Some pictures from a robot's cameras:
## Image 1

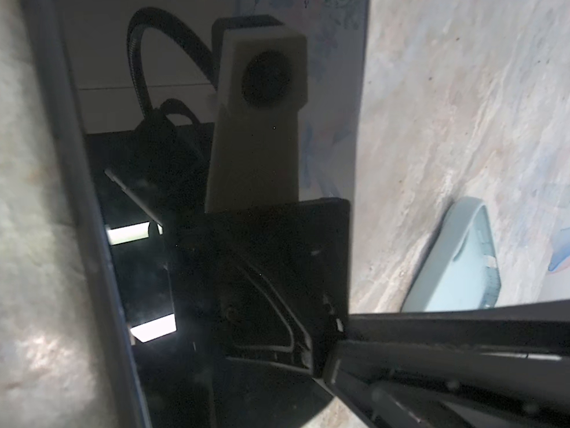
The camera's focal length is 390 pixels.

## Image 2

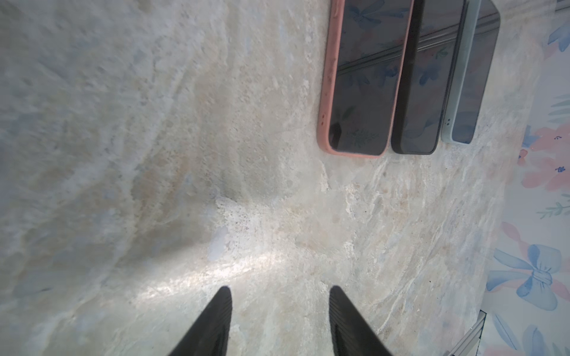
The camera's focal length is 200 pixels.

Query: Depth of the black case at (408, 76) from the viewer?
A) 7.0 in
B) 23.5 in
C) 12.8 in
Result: A)
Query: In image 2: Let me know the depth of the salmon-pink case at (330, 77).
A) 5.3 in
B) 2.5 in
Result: A)
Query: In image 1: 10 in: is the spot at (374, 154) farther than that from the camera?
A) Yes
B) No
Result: B)
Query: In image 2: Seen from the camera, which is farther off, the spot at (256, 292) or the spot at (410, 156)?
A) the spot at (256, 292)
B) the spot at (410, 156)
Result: B)
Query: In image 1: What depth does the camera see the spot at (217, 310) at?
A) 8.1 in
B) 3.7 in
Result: B)
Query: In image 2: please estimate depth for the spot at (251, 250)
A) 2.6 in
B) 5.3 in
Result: B)
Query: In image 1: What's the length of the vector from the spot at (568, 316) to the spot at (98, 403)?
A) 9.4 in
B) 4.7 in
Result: B)
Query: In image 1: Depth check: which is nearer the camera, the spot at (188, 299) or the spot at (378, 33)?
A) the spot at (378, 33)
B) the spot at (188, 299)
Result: B)
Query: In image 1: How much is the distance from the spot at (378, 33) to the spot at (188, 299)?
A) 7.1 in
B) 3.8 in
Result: B)
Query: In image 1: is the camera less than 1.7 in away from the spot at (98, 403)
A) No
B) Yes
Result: A)
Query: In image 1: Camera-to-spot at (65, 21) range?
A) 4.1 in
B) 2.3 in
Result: B)
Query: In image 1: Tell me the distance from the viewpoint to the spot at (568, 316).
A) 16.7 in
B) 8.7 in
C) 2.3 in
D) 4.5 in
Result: D)
